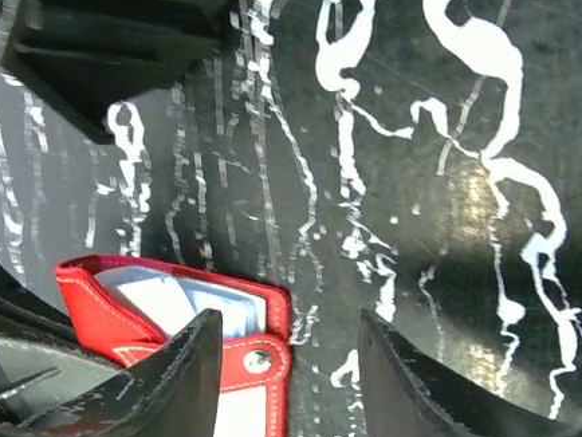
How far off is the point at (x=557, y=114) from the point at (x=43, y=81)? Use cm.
14.1
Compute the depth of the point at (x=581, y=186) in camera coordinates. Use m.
0.127
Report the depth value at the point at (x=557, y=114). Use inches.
5.1
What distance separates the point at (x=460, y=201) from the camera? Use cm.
14.9
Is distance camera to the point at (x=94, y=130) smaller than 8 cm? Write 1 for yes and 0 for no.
0
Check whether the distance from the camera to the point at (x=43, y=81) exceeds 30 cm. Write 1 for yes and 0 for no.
0
